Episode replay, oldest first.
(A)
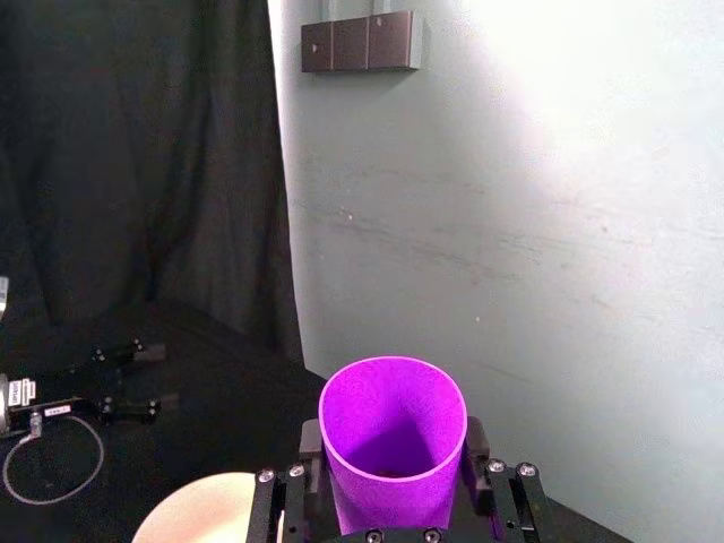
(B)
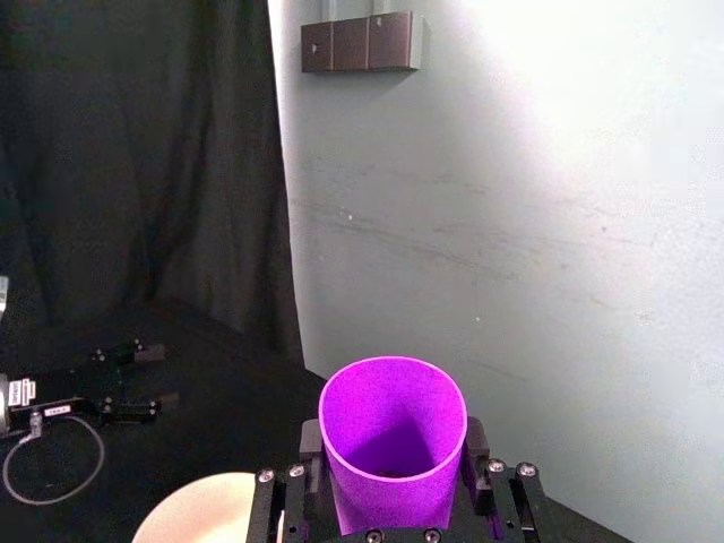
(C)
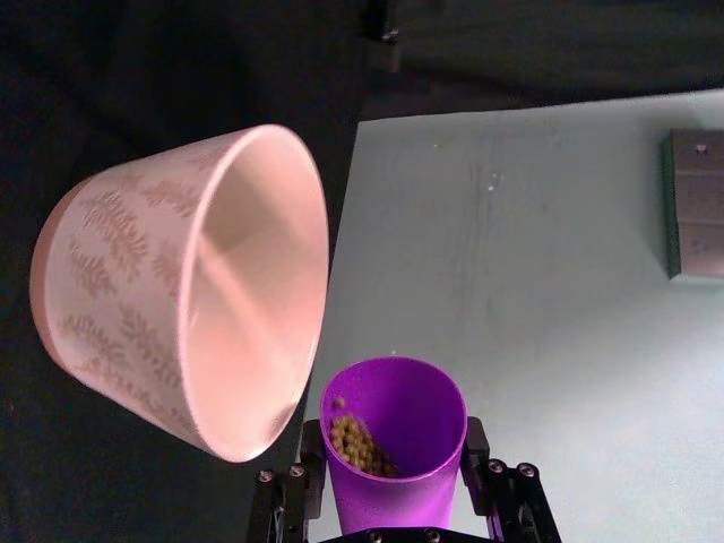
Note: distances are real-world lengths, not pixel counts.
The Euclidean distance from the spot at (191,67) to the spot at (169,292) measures 0.163 m.
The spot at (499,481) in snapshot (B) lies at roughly 0.135 m from the camera.
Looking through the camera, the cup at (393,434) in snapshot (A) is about 0.173 m away.
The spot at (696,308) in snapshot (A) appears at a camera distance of 0.603 m.
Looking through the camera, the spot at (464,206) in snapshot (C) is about 0.809 m away.
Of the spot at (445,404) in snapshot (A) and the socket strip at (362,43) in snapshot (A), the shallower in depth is the spot at (445,404) in snapshot (A).
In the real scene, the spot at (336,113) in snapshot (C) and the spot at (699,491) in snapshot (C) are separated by 0.700 m, point to point.
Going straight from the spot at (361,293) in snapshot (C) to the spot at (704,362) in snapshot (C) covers 0.540 m.
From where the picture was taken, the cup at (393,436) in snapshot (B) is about 0.172 m away.
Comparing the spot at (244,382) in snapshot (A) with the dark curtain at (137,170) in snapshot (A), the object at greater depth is the dark curtain at (137,170) in snapshot (A).
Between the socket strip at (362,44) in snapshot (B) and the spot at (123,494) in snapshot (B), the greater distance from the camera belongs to the socket strip at (362,44) in snapshot (B).
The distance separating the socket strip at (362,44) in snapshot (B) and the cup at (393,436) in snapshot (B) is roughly 0.788 m.
